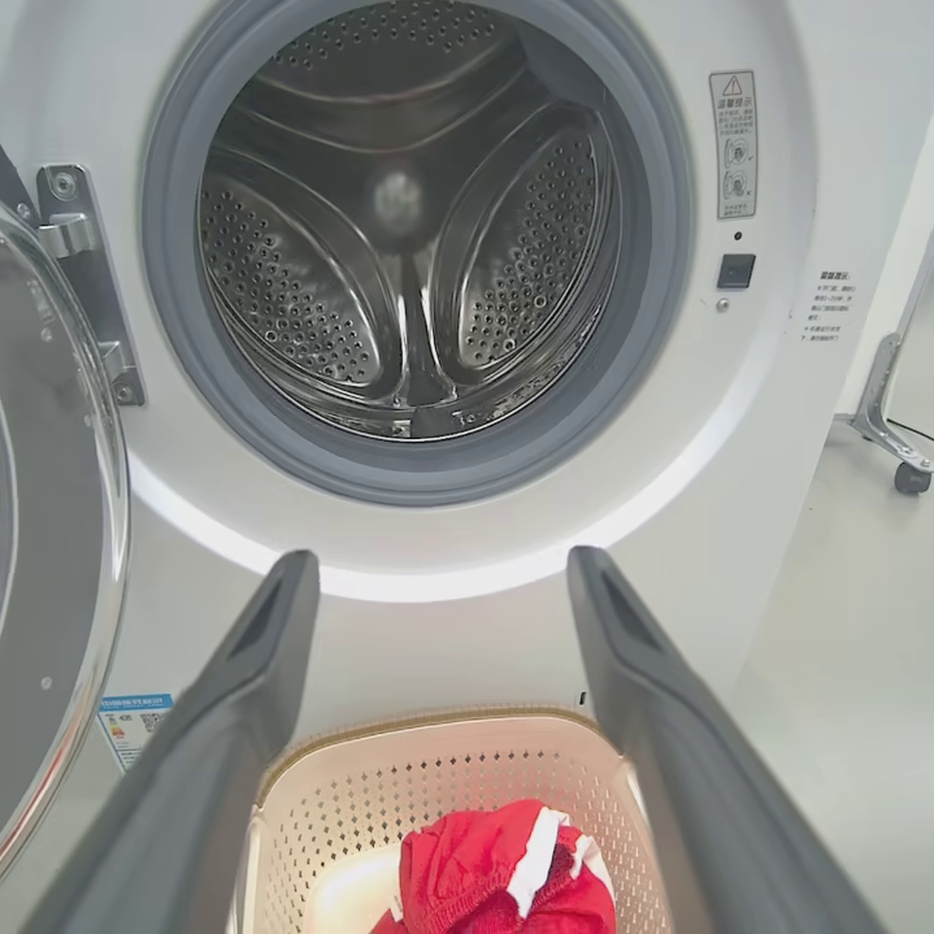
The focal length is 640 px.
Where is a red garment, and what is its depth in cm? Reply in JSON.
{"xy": [469, 855], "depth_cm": 40.1}
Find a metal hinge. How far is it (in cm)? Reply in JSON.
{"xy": [72, 238], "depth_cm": 32.4}
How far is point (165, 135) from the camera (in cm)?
32.2
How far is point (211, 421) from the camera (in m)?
0.410
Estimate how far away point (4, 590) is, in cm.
27.0
